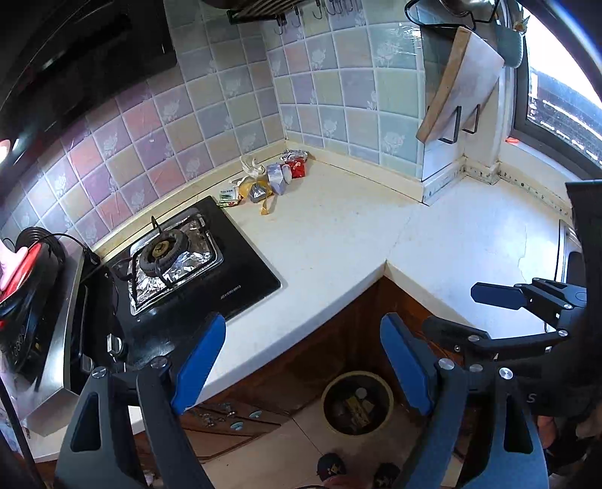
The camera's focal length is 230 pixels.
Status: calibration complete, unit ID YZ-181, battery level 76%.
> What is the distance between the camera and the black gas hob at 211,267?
15.3 inches.
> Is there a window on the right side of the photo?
Yes, there is.
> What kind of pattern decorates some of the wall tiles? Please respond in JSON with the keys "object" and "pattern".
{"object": "wall tiles", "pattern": "floral"}
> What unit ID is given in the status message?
The unit ID given is YZ-181.
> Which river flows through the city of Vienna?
The Danube flows through Vienna.
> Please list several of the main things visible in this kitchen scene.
Gas hob, countertop, tiled wall, window, wrappers, round bin
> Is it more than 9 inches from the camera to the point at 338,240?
Yes.
